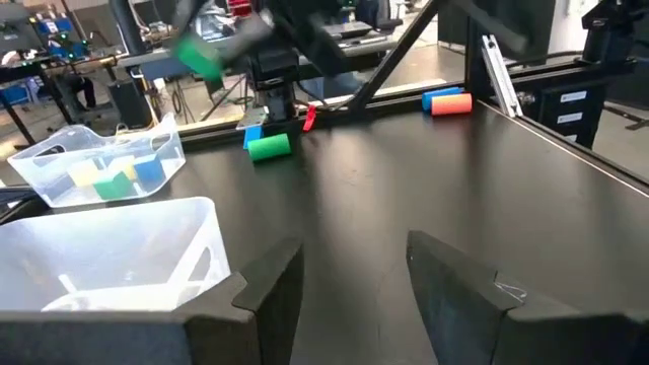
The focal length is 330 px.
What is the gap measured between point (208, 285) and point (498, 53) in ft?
1.81

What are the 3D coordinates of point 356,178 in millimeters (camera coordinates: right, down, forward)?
(36, -9, 407)

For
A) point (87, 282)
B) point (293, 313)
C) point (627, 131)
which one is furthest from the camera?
point (627, 131)

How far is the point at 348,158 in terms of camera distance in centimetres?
45.8

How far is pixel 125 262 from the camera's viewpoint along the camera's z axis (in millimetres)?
274

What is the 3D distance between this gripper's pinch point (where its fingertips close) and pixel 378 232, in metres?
0.21

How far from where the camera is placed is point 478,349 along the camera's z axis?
0.07 metres

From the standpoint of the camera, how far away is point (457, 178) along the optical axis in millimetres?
371

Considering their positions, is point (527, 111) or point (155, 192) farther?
point (527, 111)

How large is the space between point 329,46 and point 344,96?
423mm

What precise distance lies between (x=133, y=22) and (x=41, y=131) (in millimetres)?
3917

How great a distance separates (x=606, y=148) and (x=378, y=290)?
240.2 cm

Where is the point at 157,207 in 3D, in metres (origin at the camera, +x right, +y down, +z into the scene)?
(-0.129, 0.016, 0.248)

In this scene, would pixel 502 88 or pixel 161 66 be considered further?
pixel 161 66

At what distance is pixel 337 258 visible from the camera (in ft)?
0.96

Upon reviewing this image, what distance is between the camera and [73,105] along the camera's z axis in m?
3.81

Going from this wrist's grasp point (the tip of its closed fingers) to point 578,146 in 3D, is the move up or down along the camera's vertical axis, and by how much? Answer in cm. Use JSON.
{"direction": "up", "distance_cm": 6.6}

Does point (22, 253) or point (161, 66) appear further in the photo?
point (161, 66)

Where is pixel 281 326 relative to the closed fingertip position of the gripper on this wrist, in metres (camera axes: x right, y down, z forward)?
(-0.020, 0.013, -0.036)

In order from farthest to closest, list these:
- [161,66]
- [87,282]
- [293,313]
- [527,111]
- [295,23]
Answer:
1. [161,66]
2. [527,111]
3. [87,282]
4. [295,23]
5. [293,313]

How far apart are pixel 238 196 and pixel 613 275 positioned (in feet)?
1.21

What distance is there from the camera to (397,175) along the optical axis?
397mm

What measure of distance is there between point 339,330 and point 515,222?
18.7 cm

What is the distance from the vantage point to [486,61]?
0.54m

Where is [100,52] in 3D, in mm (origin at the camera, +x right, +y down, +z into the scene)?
(-2781, -1644, 3991)

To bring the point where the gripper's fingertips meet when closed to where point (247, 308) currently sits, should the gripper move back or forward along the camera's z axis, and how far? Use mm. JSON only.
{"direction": "back", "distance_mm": 51}

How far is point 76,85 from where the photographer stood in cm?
382.6
